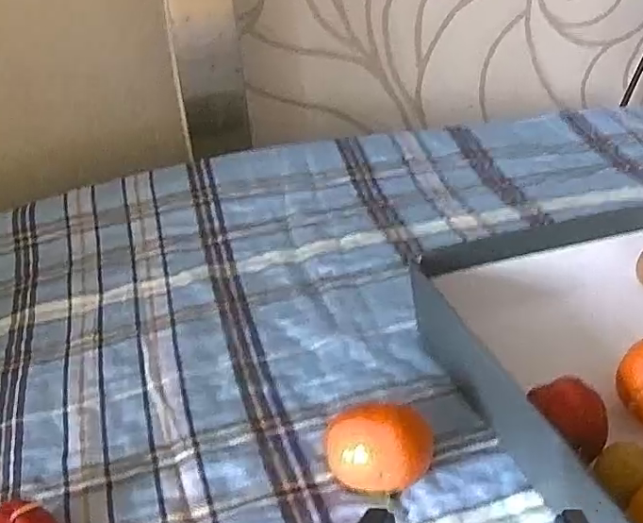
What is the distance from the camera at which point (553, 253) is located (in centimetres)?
34.1

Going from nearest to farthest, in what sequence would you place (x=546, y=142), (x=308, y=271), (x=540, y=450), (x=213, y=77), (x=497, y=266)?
(x=540, y=450) < (x=497, y=266) < (x=308, y=271) < (x=546, y=142) < (x=213, y=77)

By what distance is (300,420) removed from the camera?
11.60 inches

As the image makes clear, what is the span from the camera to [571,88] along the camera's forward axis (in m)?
0.691

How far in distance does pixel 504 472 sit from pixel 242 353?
0.470 ft

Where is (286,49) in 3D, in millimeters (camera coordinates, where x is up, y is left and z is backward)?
(191, 37, -619)

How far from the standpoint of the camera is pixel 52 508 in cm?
26.8

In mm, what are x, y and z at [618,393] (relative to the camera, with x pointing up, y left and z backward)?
(-51, -118, -259)

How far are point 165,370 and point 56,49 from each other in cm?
32.5

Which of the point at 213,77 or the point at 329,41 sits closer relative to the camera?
the point at 213,77

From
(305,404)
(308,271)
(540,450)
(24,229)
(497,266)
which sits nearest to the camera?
(540,450)

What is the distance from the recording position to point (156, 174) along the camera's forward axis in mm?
483

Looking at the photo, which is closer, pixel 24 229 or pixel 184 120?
pixel 24 229

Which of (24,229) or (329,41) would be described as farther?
(329,41)

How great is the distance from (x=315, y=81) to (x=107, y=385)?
1.286ft

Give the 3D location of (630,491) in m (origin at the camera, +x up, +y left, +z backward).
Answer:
(-0.076, -0.101, -0.209)

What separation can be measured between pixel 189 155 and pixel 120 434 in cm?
33.0

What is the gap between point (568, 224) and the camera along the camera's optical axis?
13.36 inches

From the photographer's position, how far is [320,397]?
1.004 ft

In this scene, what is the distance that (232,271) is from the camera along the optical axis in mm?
411

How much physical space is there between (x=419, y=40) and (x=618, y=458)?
50.4cm

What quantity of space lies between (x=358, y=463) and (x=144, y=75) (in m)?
0.415

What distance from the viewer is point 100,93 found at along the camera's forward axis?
550 mm
